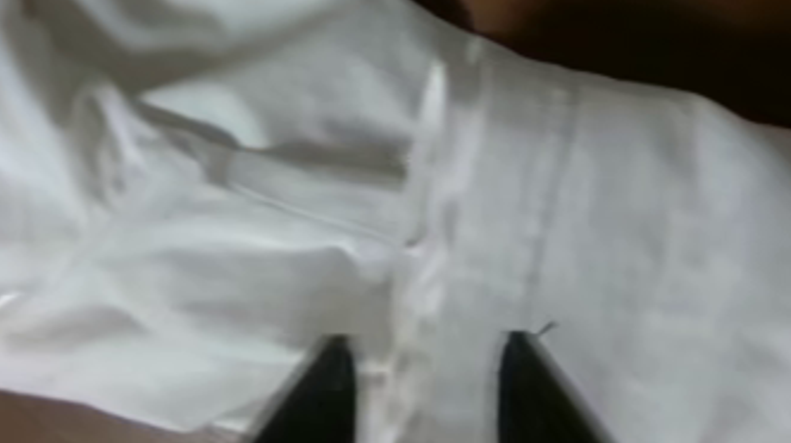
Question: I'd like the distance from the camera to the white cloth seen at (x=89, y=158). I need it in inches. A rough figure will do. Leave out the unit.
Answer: 8

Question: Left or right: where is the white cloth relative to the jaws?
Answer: left

